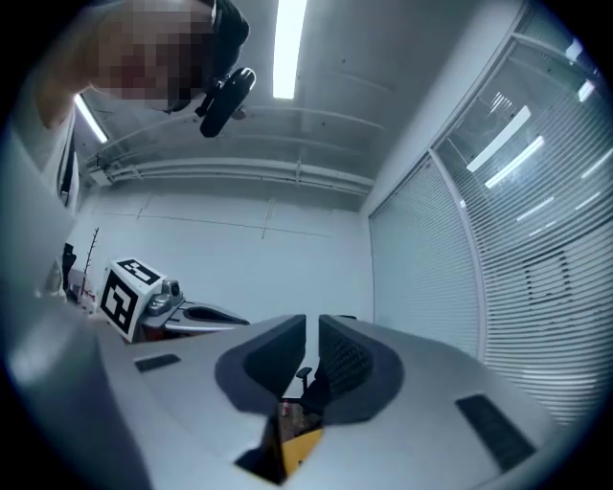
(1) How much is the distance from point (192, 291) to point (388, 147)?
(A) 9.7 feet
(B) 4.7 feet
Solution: (A) 9.7 feet
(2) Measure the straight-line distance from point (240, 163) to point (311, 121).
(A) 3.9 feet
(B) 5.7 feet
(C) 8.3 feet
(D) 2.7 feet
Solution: (A) 3.9 feet
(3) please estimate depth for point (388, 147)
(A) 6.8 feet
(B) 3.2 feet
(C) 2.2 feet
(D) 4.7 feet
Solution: (D) 4.7 feet
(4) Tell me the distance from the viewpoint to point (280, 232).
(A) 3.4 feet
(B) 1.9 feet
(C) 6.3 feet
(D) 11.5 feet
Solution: (C) 6.3 feet
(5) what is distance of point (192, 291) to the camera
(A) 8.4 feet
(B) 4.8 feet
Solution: (B) 4.8 feet
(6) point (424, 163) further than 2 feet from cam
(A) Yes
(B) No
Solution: (A) Yes
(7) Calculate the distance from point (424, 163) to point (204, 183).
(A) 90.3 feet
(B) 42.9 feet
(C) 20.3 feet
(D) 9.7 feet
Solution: (D) 9.7 feet
